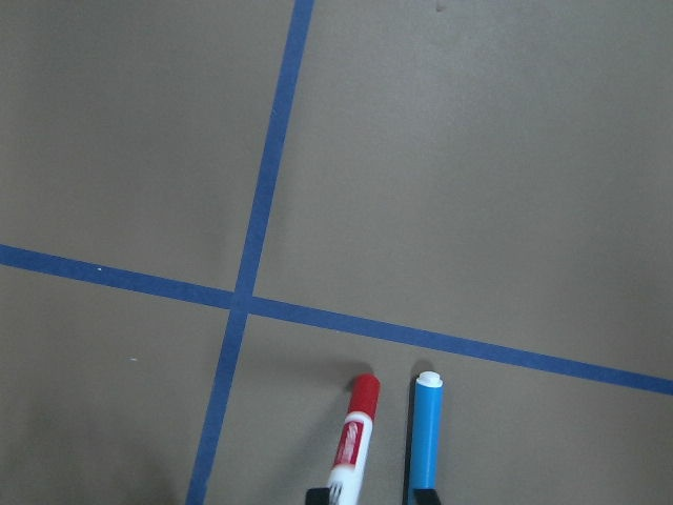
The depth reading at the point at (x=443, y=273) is 289mm.
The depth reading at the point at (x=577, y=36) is 293mm.
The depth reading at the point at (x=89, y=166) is 252mm.
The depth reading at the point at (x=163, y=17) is 253mm.
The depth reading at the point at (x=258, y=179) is 267mm.
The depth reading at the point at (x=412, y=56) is 277mm.
